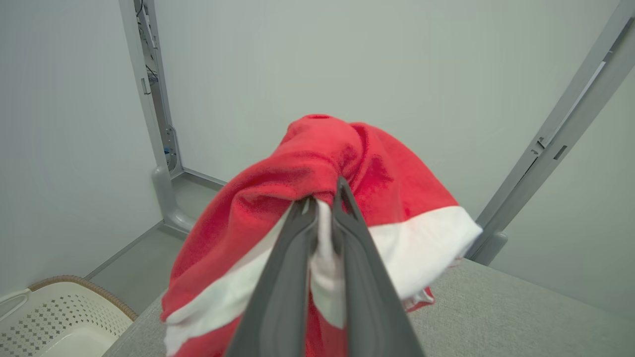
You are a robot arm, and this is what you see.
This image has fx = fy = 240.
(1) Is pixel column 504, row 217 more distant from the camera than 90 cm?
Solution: no
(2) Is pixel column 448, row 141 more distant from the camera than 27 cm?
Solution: yes
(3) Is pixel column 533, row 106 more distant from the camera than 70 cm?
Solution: no
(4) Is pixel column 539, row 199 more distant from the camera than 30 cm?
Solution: yes
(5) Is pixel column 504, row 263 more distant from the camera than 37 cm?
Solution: yes
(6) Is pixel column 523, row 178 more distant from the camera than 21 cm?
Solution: yes
